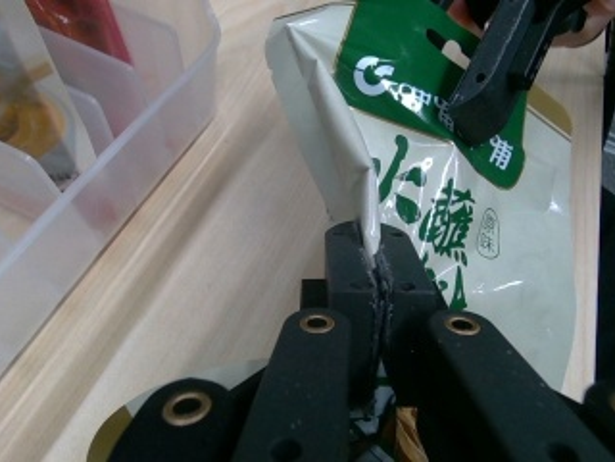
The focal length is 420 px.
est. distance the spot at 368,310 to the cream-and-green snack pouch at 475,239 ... 73 millimetres
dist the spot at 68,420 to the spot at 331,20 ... 162 millimetres
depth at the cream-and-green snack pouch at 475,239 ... 137 millimetres
